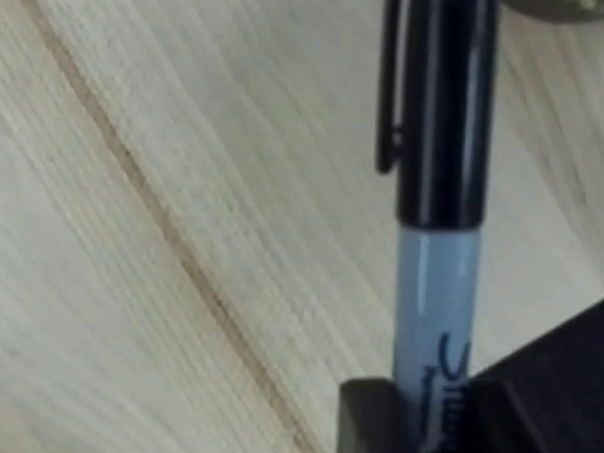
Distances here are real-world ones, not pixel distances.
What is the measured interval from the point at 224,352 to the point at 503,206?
9.4 centimetres

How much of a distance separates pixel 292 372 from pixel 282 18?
0.341 ft

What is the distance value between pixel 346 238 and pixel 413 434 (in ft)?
0.571

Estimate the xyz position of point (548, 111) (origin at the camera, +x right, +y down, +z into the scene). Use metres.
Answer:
(0.072, -0.033, 0.324)

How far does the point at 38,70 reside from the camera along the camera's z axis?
0.311m

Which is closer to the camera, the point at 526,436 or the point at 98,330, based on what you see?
the point at 526,436

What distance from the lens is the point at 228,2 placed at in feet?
1.034

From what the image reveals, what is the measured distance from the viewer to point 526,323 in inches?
12.84

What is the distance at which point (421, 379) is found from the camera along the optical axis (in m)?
0.160

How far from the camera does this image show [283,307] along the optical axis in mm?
320

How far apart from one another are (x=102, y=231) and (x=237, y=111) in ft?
0.174

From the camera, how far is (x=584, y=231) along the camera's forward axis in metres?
0.327

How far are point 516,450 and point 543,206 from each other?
0.623ft

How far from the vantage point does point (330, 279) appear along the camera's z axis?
12.62 inches

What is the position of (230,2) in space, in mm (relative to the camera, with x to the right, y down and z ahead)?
(-21, -64, 315)

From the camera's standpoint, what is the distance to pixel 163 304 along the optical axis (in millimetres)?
316

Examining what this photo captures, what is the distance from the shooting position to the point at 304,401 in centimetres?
32.1

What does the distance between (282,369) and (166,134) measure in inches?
3.07

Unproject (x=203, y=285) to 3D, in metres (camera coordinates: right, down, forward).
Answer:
(-0.030, 0.018, 0.317)
